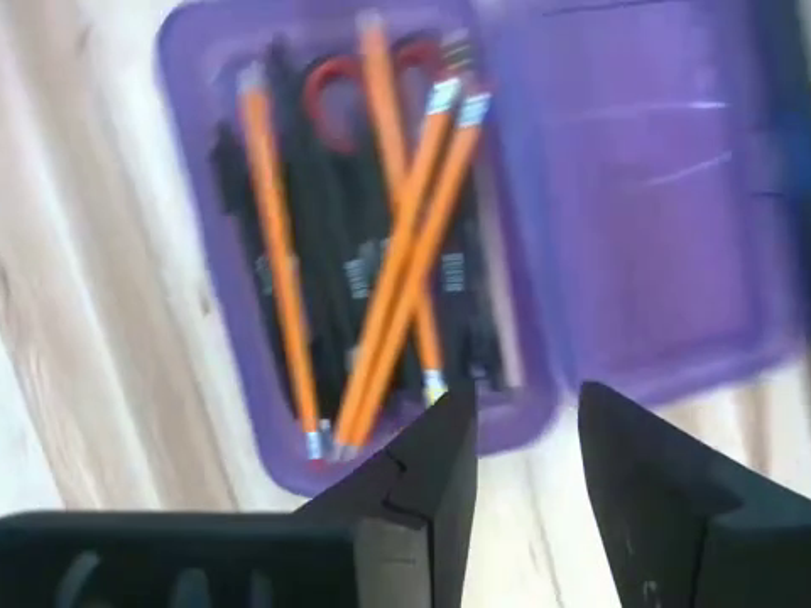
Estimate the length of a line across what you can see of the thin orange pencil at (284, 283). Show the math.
True size ≈ 18.7 cm
Edge pixels: (248, 67), (314, 459)
Apparent size = √((314 - 248)² + (459 - 67)²) = 398 px
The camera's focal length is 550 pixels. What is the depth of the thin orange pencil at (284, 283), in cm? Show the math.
Distance = focal length × true size / apparent size = 550 × 18.7 / 398 = 25.8 cm
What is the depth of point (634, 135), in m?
0.284
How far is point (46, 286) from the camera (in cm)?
25.5
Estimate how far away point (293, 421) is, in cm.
27.1
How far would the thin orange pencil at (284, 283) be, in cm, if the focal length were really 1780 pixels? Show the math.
Distance = focal length × true size / apparent size = 1780 × 18.7 / 398 = 83.6 cm
